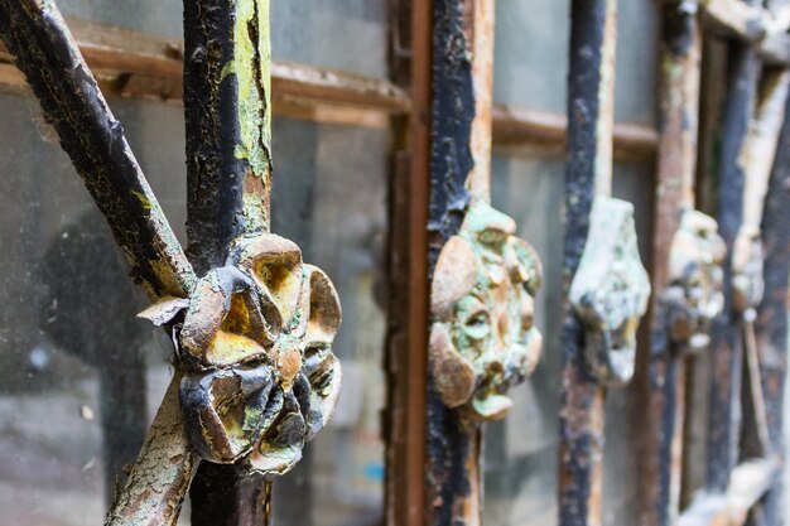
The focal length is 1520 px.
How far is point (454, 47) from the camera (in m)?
0.65
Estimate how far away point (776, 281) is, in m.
1.00
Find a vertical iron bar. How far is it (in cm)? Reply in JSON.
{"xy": [730, 228], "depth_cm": 90.5}
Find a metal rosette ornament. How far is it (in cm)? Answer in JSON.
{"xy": [259, 357], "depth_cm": 52.4}
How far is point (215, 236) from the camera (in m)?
0.53
